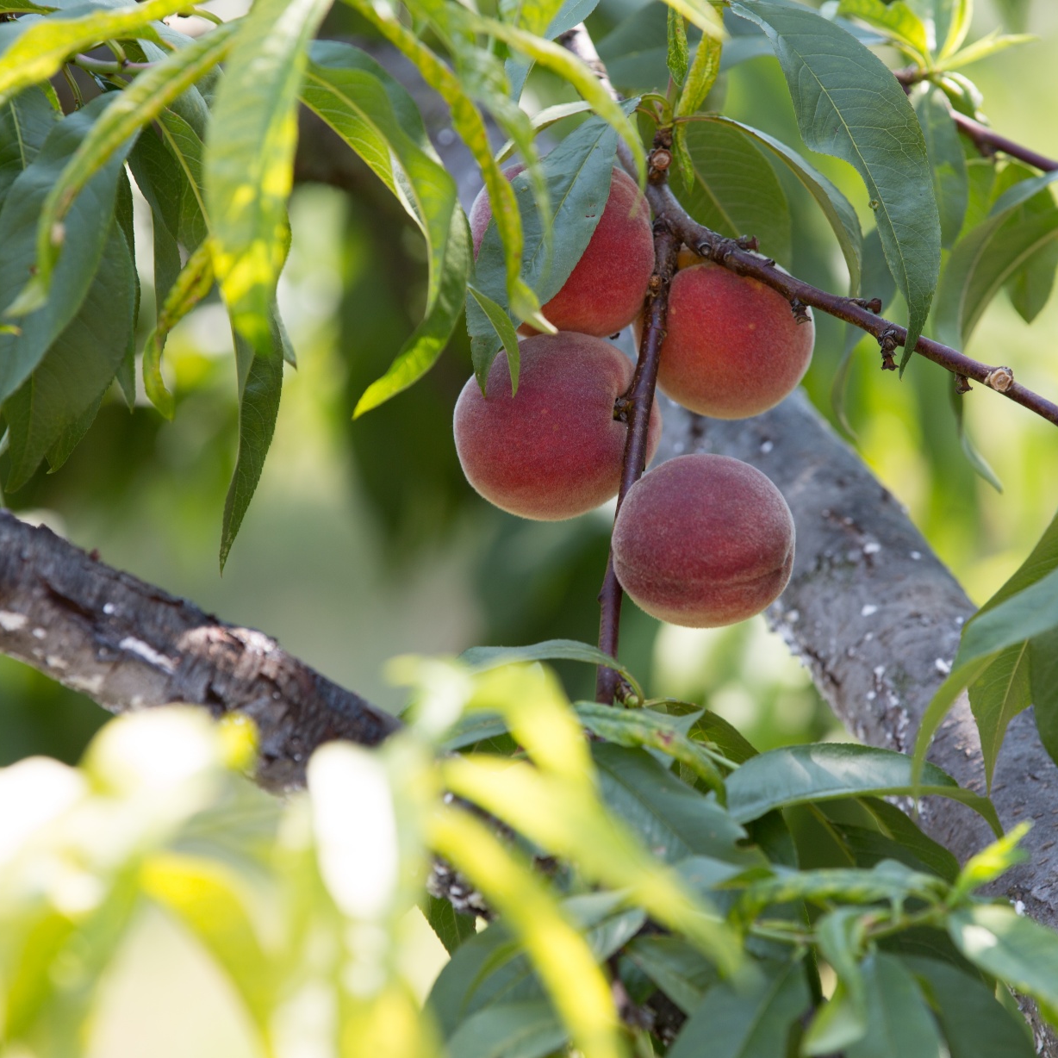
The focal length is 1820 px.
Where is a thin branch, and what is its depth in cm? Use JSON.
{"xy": [636, 428], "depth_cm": 67.6}
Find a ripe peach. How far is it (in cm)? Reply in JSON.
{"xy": [549, 427], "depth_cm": 68.5}
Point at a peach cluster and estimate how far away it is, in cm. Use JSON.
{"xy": [585, 420], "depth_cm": 68.8}
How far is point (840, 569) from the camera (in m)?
0.858
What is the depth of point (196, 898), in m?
0.401
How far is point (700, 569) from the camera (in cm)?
65.9
